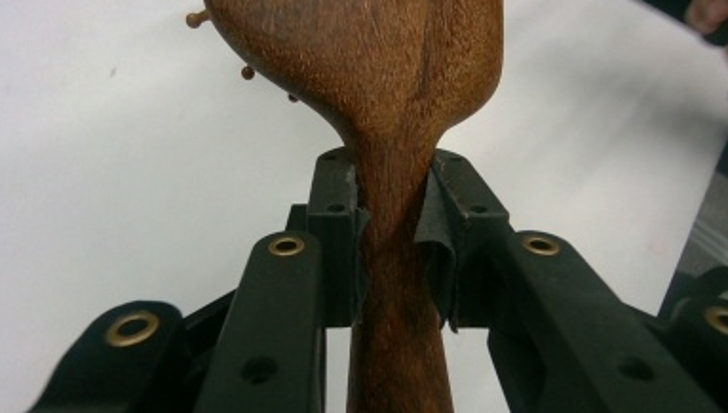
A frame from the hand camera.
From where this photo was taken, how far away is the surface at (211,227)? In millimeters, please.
226 millimeters.
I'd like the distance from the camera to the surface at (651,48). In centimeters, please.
42.0 centimeters.
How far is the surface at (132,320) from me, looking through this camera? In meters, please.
0.062 meters.
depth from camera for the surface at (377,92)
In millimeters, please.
91 millimeters.
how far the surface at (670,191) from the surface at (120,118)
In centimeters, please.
39.0 centimeters.
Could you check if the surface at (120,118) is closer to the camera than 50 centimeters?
Yes.
